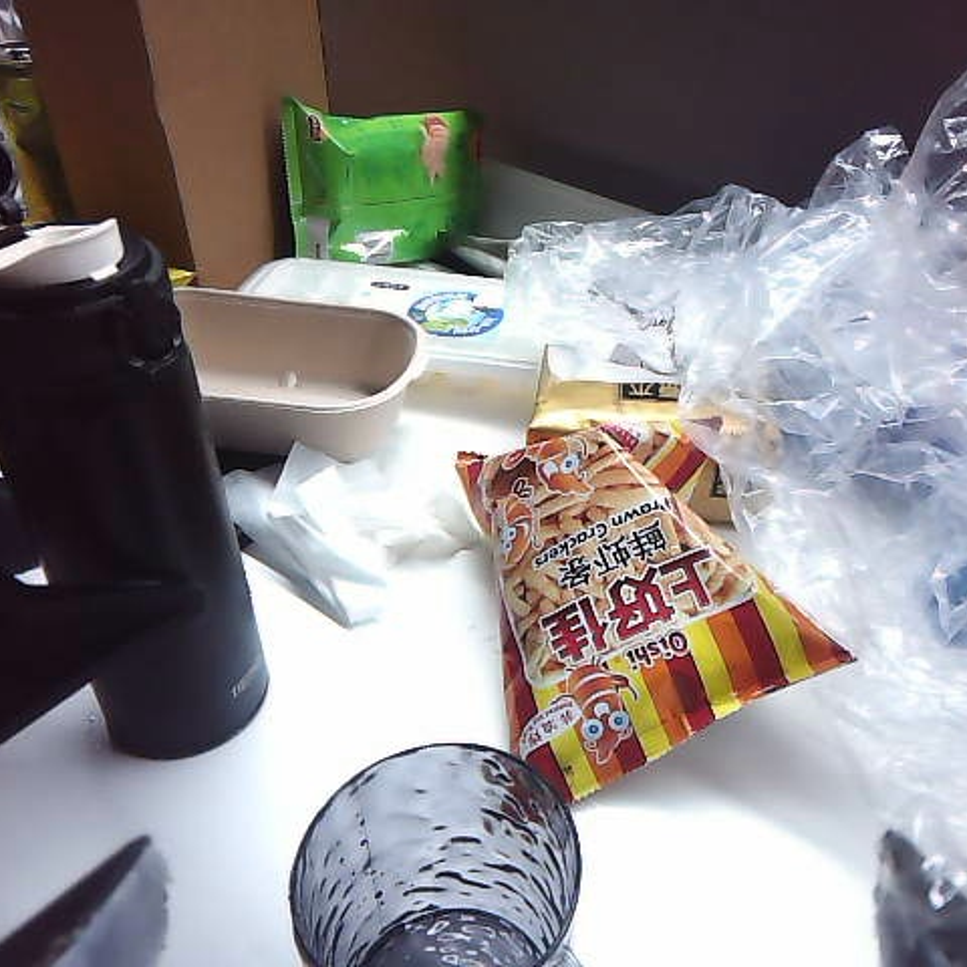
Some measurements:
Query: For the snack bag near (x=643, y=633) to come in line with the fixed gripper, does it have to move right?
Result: nope
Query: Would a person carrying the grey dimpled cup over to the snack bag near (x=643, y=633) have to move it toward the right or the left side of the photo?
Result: right
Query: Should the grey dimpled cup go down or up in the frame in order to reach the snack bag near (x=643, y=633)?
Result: up
